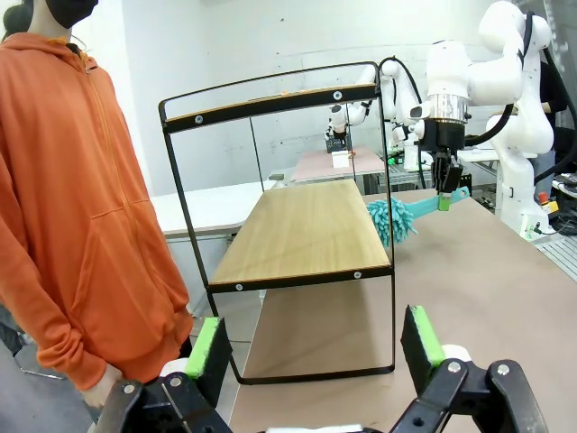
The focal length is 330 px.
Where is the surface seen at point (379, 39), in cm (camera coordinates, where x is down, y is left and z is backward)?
(-196.6, -97.2, -306.0)

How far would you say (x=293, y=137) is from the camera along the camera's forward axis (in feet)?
11.48

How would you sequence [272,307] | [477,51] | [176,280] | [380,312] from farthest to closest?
[477,51]
[176,280]
[272,307]
[380,312]

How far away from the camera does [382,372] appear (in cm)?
37.8

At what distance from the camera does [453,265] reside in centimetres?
59.2

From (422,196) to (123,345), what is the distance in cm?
94.0

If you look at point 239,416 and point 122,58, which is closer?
point 239,416

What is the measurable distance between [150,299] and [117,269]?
96 millimetres

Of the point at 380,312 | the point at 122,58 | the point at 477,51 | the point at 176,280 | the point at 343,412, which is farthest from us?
the point at 477,51

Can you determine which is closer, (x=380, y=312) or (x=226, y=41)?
(x=380, y=312)

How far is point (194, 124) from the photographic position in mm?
289

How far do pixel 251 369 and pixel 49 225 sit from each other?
1.188 feet

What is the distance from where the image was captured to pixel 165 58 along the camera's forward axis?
212.8 cm

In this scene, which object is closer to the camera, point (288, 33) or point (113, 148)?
point (113, 148)

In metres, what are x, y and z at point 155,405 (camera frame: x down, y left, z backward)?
(0.059, 0.043, -0.087)

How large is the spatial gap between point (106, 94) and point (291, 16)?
3217 mm

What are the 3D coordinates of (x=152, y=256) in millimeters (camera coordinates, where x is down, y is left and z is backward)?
(71, 275, -620)

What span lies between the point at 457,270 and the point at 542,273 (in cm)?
18.0

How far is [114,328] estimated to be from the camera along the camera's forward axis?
0.47 metres

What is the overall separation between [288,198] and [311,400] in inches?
14.56

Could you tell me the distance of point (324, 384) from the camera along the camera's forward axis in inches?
14.93

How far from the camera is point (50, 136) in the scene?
1.251 ft

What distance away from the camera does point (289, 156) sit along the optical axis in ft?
11.69
